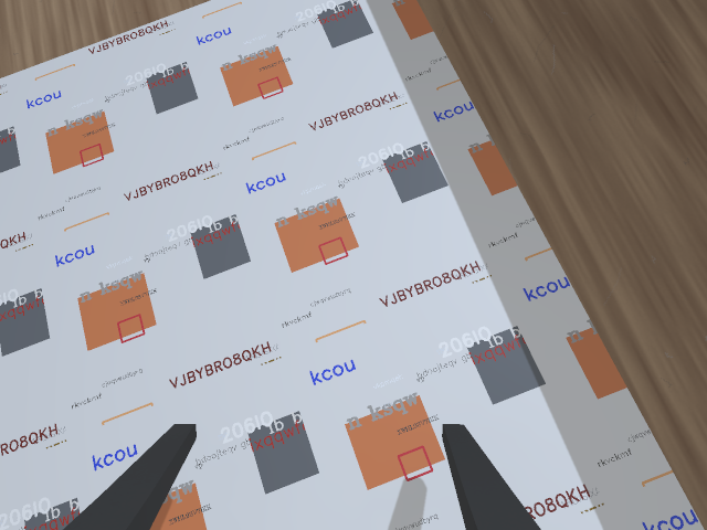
What's the camera depth reading for pixel <285, 414>?
A: 164mm B: 96mm
Answer: A
Using depth, how far is pixel <699, 80> from pixel <240, 373>?
A: 171mm B: 262mm C: 112mm D: 400mm
Answer: A
How far off is pixel <188, 45> from whoever took this picture?
A: 360mm B: 214mm
Answer: B
What is the depth value of pixel <699, 80>?
A: 376mm B: 92mm C: 186mm D: 46mm
Answer: C
Camera distance of pixel <109, 319>?
A: 59mm B: 180mm C: 124mm D: 85mm
Answer: B
Estimate how far from the lens pixel <240, 373> is.
A: 169mm B: 737mm C: 1538mm D: 353mm
Answer: A
distance from camera to pixel <500, 455>?
A: 280mm B: 154mm
Answer: B
